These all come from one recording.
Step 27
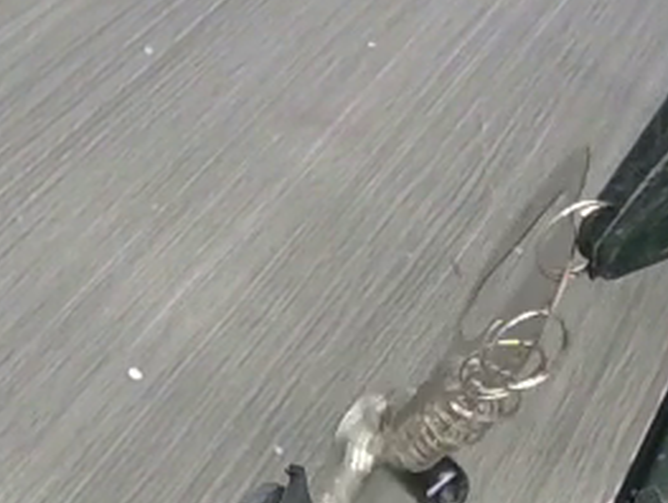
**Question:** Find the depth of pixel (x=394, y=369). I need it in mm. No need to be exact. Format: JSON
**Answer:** {"estimate_mm": 421}

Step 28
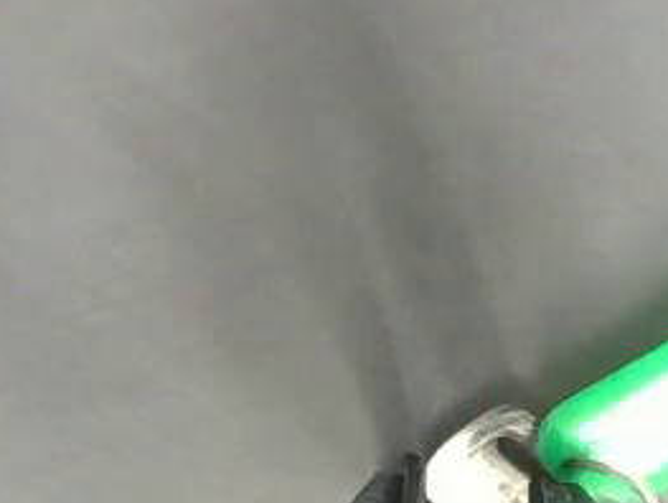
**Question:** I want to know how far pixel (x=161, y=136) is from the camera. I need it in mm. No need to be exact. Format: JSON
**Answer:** {"estimate_mm": 132}

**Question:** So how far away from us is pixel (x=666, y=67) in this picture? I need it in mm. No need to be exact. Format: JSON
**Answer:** {"estimate_mm": 117}

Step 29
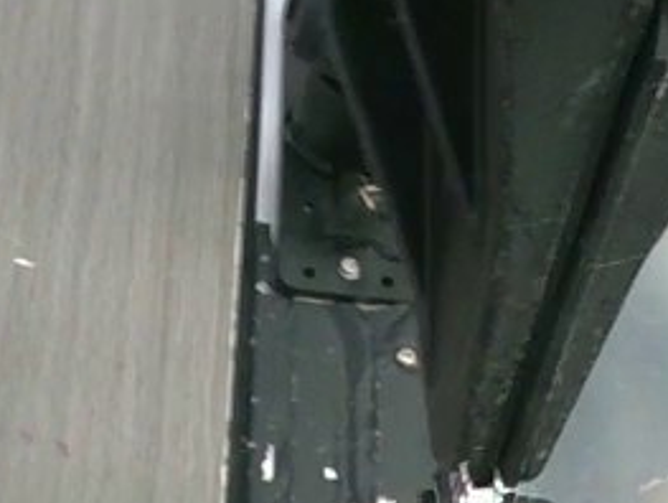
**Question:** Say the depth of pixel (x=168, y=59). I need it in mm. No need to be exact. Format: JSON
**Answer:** {"estimate_mm": 576}

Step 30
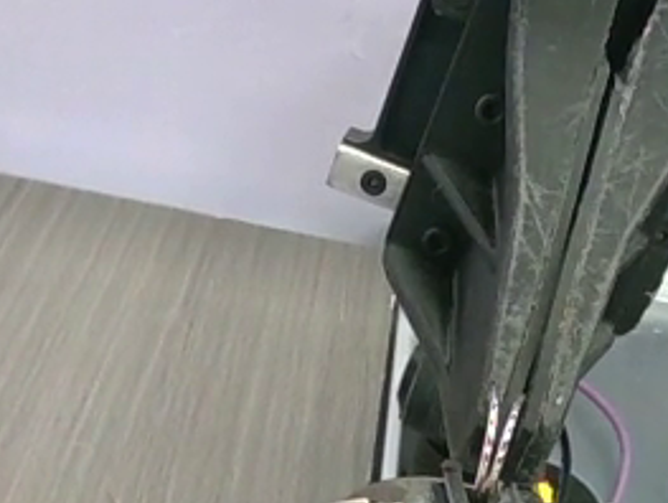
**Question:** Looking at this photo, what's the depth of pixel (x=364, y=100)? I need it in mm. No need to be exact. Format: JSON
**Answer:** {"estimate_mm": 807}

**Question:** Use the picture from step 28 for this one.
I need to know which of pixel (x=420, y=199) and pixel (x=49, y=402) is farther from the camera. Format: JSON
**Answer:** {"estimate": "pixel (x=49, y=402)"}

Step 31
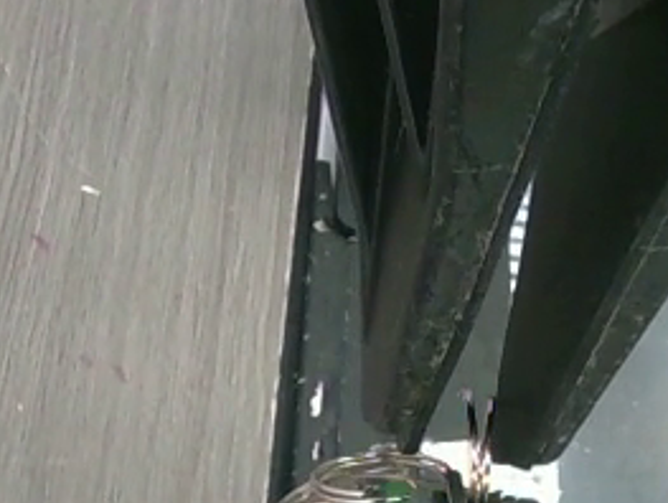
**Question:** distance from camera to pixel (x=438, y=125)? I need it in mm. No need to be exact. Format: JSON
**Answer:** {"estimate_mm": 112}

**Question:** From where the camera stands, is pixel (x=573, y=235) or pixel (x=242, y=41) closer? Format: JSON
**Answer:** {"estimate": "pixel (x=573, y=235)"}

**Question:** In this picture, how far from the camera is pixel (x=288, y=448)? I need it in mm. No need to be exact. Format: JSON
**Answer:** {"estimate_mm": 456}

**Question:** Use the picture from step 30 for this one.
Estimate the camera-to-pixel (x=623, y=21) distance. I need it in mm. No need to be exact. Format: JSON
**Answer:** {"estimate_mm": 178}

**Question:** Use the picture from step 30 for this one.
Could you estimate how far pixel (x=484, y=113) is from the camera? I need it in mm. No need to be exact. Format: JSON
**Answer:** {"estimate_mm": 196}

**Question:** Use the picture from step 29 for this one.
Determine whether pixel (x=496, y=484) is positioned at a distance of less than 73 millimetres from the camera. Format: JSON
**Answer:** {"estimate": false}

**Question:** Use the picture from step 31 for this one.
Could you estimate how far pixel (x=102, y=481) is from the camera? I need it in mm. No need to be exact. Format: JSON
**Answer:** {"estimate_mm": 434}

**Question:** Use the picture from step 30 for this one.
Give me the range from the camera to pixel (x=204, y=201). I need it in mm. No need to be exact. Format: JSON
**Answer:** {"estimate_mm": 874}

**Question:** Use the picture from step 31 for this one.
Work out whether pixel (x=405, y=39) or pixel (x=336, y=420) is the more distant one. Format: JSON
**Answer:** {"estimate": "pixel (x=336, y=420)"}

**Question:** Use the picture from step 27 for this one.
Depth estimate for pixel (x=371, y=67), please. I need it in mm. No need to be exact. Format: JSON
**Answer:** {"estimate_mm": 525}

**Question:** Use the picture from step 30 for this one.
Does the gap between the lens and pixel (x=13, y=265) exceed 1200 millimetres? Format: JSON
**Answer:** {"estimate": false}

